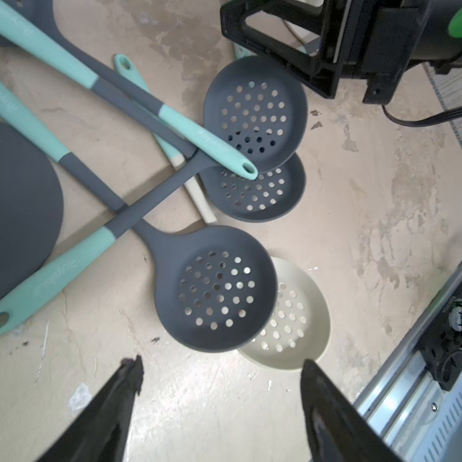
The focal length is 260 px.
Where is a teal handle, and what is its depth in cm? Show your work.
Location: (38, 289)
Edge pixels: (37, 271), (56, 295)
Span in pixels = √((56 - 37)² + (295 - 271)²) = 31 px
True span ≈ 2.1 cm
Distance from the camera = focal length · true span / span in pixels = 260 · 2.1 / 31 = 17.6 cm
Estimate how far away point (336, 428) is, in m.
0.070
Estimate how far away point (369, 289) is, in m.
0.336
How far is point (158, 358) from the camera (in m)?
0.218
